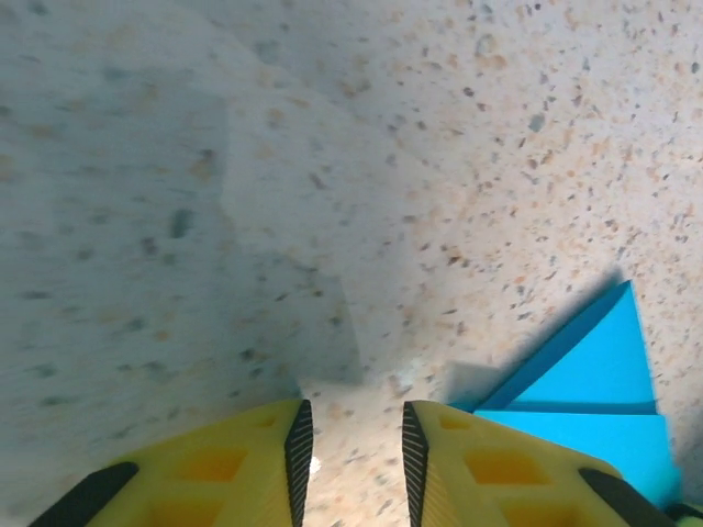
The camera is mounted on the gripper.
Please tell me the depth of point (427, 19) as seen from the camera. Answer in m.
0.086
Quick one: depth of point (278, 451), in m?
0.069
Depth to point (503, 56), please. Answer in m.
0.095
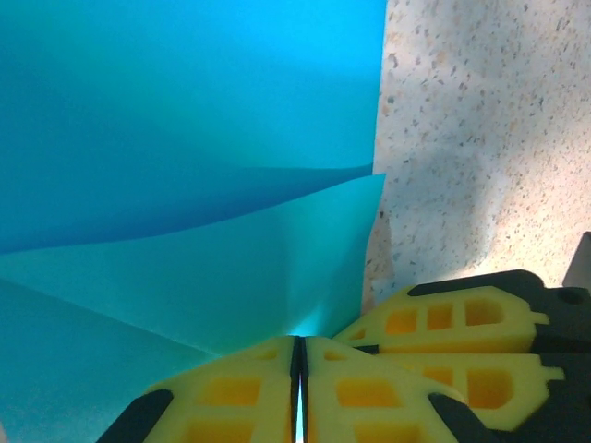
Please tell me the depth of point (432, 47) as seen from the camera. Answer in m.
0.109
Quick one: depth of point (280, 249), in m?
0.092
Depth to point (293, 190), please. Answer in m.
0.092
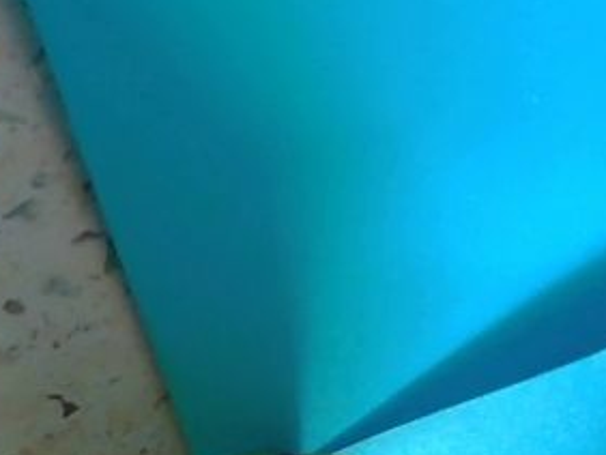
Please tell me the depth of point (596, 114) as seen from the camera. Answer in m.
0.096
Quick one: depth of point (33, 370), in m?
0.070
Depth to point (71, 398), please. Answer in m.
0.074
